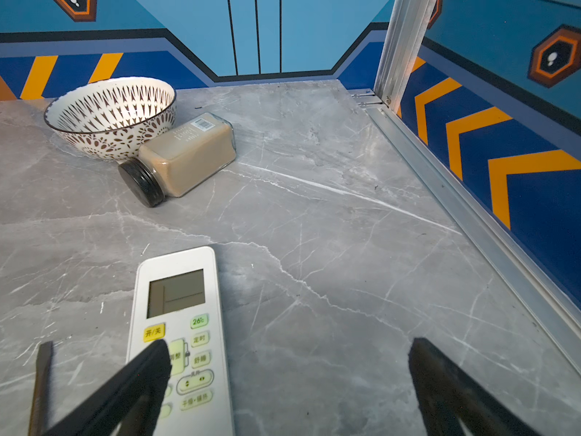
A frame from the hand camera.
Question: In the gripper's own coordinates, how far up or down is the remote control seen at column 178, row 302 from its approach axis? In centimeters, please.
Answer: 3.6 cm down

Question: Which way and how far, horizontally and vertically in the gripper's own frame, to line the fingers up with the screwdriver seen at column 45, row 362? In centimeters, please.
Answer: 14.8 cm to the left and 5.7 cm down

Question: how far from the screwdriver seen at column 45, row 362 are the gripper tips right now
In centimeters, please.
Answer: 16.2 cm

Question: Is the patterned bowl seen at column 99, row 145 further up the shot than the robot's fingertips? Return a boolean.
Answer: true

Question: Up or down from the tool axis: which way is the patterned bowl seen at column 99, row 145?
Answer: up

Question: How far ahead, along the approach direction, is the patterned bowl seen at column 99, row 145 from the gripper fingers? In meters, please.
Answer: 0.156 m

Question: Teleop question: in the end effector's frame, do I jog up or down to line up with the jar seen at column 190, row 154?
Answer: up

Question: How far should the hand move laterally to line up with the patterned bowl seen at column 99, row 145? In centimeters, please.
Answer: 16.4 cm to the left

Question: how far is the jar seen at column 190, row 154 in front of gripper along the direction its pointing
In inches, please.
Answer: 6.4 in

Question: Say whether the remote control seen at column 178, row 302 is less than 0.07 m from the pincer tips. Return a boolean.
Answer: false

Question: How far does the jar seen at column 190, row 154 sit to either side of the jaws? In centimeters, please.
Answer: 8.8 cm to the left

